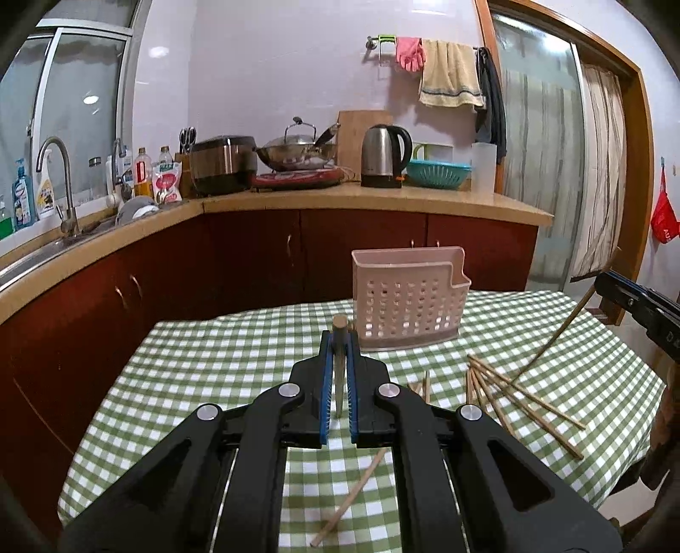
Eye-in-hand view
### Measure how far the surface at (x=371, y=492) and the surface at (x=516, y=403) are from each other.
22.7cm.

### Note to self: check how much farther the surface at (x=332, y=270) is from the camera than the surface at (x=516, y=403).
53.5cm.

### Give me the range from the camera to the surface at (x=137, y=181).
82.3cm.

